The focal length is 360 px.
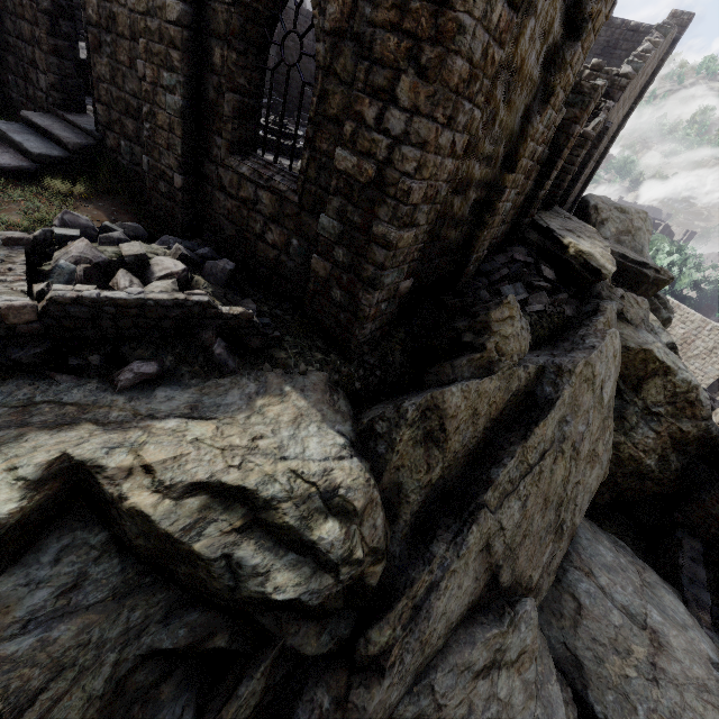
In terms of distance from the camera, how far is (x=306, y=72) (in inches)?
993

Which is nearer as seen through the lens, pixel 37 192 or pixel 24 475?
pixel 24 475

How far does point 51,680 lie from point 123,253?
522 cm

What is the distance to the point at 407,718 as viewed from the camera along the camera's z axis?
219 inches

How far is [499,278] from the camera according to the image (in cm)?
1196

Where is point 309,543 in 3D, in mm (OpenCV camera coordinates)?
(-599, 2199, 4305)

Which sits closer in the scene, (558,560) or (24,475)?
(24,475)

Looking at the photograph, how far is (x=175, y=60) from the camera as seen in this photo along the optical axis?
632 centimetres

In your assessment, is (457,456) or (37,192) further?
(37,192)

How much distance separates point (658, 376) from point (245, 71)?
15.8m

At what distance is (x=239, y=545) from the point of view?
403 centimetres

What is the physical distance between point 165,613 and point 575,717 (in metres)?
9.95

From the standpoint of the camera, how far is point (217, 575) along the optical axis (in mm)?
3904

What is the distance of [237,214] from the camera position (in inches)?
288

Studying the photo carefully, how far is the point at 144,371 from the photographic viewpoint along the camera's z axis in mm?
4812

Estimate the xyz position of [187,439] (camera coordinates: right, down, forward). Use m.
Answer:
(-2.12, 0.99, 4.41)

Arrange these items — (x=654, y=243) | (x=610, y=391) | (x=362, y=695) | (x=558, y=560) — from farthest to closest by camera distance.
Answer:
(x=654, y=243) > (x=610, y=391) > (x=558, y=560) > (x=362, y=695)

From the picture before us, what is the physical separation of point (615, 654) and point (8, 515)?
13.3 m

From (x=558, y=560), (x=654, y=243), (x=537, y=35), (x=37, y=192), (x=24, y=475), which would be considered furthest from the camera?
(x=654, y=243)

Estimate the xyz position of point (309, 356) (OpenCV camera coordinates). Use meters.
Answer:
(-0.88, -0.05, 6.34)

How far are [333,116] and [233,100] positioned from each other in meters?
2.31

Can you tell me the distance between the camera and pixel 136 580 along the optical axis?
161 inches

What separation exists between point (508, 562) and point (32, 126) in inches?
608
